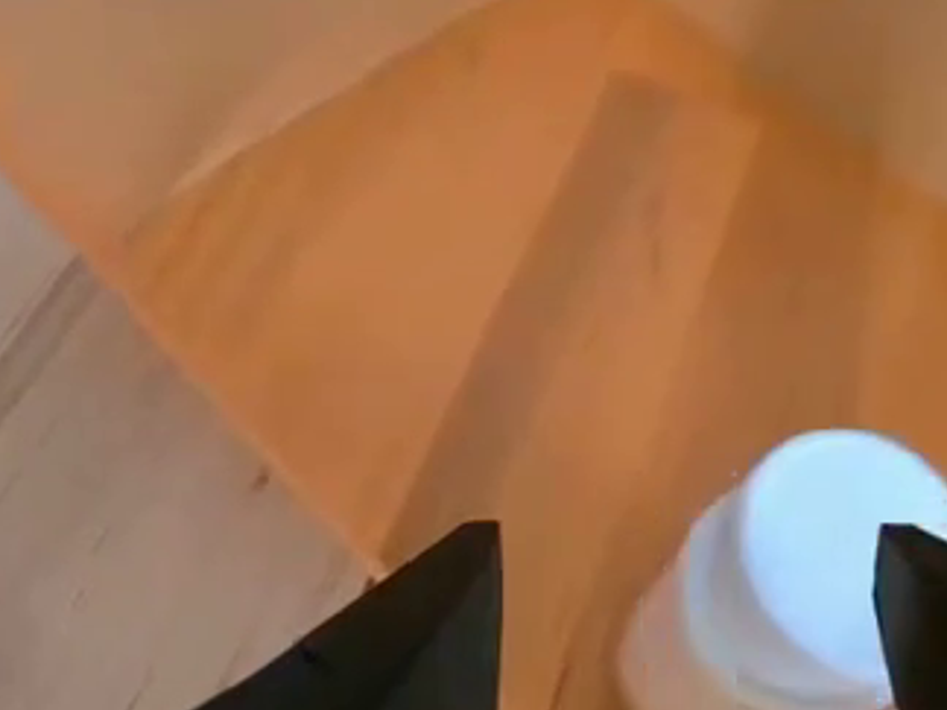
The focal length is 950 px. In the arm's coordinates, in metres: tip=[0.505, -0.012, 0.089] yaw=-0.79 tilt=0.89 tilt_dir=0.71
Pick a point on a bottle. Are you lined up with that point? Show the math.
Bottle: at (749, 658)
Going straight down, the gripper lands at: (661, 659)
Gap right in the picture ≈ 0.009 m
Gap up in the picture ≈ -0.005 m
Picture right, in the arm's axes = (cos(yaw), sin(yaw)) = (cos(-0.79), sin(-0.79)) = (0.704, -0.710)
Picture up, in the arm's axes = (-sin(yaw), cos(yaw)) = (0.710, 0.704)
Move = gap right × picture right + gap up × picture up = 0.009 × (0.704, -0.710) + (-0.005) × (0.710, 0.704) = (0.003, -0.010) m
New position = tip + move = (0.505, -0.012) + (0.003, -0.010) = (0.508, -0.022) m
Distance to move = √(0.003² + (-0.010)²) = 0.010 m
Lined up (within 0.02 m)? 0.010 < 0.02, so yes
